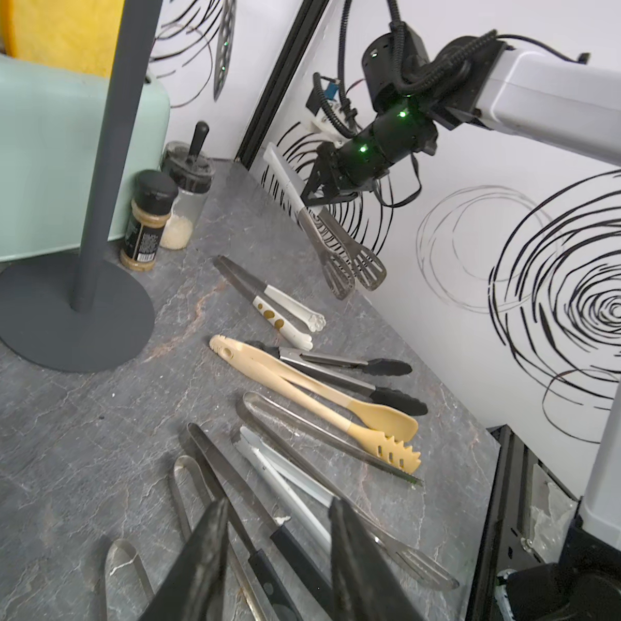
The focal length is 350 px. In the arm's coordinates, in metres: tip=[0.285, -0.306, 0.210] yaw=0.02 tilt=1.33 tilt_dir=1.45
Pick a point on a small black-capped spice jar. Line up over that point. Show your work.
Small black-capped spice jar: pixel (153, 197)
Spot straight below the gripper: below the image
Offset right in the image ≈ -0.078 m
Offset up in the image ≈ 0.290 m
Image right, in the arm's axes = (cos(yaw), sin(yaw)) = (cos(0.02), sin(0.02)) = (1.000, 0.020)
Image up, in the arm's axes = (-sin(yaw), cos(yaw)) = (-0.020, 1.000)
Move = offset right × image right + offset up × image up = -0.078 × (1.000, 0.020) + 0.290 × (-0.020, 1.000) = (-0.084, 0.288) m
Target = tip + move = (0.285, -0.306) + (-0.084, 0.288) = (0.201, -0.018) m
Length of the move = √((-0.084)² + 0.288²) = 0.300 m
Lined up before the move (within 0.02 m)? 0.300 ≥ 0.02, so no
